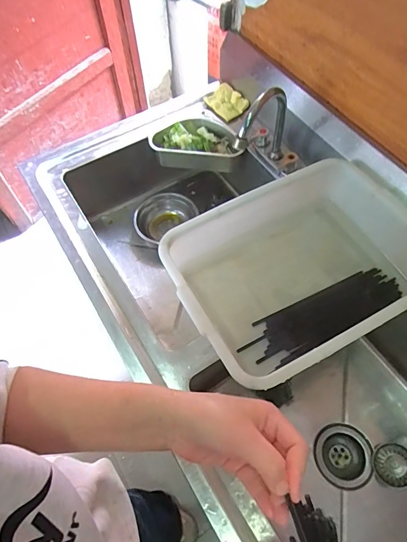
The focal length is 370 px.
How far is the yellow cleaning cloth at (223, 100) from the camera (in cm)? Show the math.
Endpoints: (214, 91), (240, 116)
Actual size: about 9.0 cm
Size in pixels = sqrt((240 - 214)^2 + (116 - 91)^2) = 36 px
Distance from the camera = focal length * actual size / size in pixels = 370 * 9.0 / 36 = 92.5 cm
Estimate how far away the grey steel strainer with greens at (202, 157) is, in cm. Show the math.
Endpoints: (148, 140), (245, 149)
Actual size: about 24.3 cm
Size in pixels = sqrt((245 - 148)^2 + (149 - 140)^2) = 97 px
Distance from the camera = focal length * actual size / size in pixels = 370 * 24.3 / 97 = 92.7 cm
